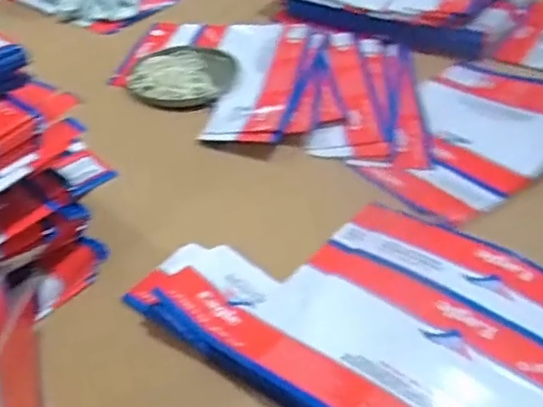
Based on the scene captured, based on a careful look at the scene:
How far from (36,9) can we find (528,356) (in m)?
0.94

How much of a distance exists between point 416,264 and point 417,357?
0.11 metres

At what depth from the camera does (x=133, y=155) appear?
0.83 metres

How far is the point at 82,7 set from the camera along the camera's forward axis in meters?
1.09

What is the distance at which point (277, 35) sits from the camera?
1.03 meters

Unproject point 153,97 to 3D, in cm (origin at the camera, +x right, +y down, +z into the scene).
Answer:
(-17.2, -15.4, 89.3)

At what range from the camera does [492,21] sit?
3.607 ft

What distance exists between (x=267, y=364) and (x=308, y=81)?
0.50 metres

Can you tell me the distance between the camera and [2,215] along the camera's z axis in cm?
50.9

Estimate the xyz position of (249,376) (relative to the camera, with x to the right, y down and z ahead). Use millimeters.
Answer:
(-19, 147, 529)

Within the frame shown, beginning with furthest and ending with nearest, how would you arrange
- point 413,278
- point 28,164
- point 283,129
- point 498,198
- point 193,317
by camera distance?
1. point 283,129
2. point 498,198
3. point 413,278
4. point 193,317
5. point 28,164

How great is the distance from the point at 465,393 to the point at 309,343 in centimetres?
13.8

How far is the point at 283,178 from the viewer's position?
2.584 ft

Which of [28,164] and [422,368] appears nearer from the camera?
[28,164]

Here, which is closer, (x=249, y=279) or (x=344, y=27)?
(x=249, y=279)

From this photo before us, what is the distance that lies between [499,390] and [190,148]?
1.542 ft

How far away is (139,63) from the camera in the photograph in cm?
95.3

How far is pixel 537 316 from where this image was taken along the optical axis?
60.8 centimetres

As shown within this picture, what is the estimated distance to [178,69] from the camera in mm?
937

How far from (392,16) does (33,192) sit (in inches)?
28.77

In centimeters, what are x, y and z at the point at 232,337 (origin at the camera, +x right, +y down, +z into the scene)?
(-3.6, 12.0, 56.0)

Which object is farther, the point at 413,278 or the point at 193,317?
the point at 413,278

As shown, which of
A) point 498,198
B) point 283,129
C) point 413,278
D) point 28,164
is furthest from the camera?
point 283,129
